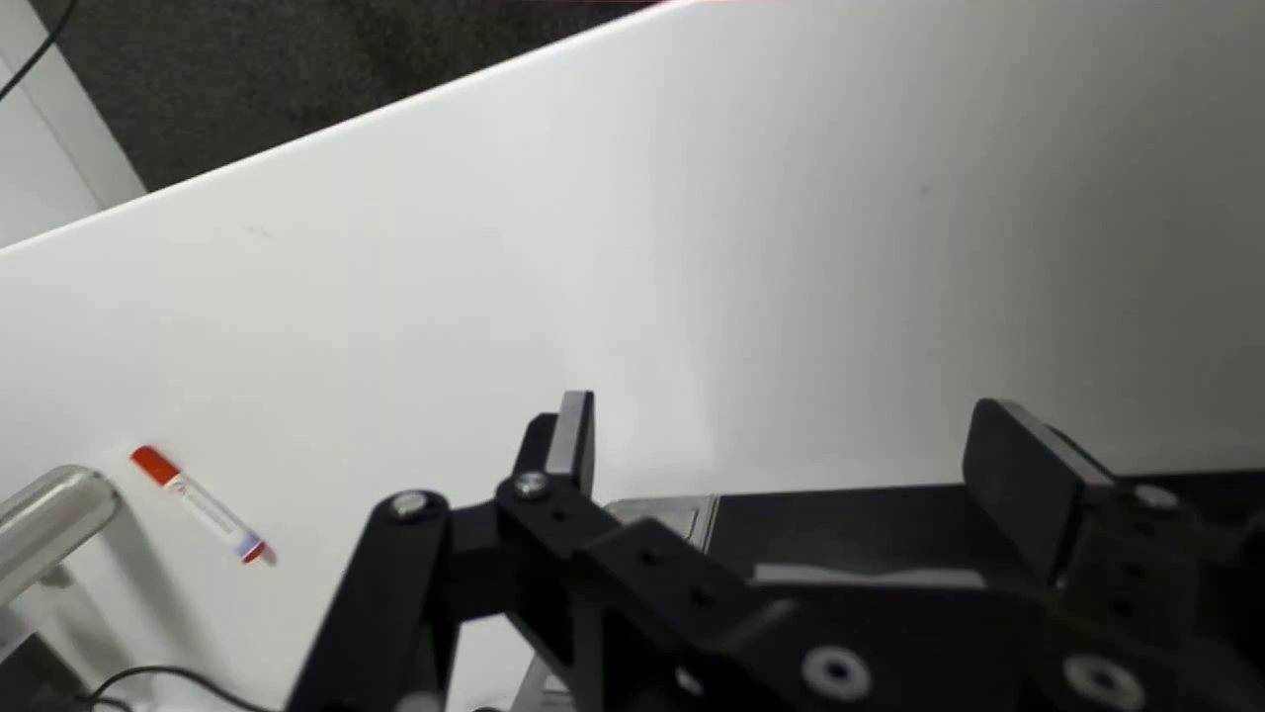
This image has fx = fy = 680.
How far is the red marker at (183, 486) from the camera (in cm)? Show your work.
True size: about 14.0 cm
Opposite edges: (141, 447), (258, 556)
Apparent size = sqrt((258 - 141)^2 + (556 - 447)^2) = 160 px
Depth = focal length * true size / apparent size = 680 * 14.0 / 160 = 59.5 cm
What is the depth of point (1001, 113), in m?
0.29
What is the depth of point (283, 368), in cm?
50.0
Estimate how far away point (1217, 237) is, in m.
0.29
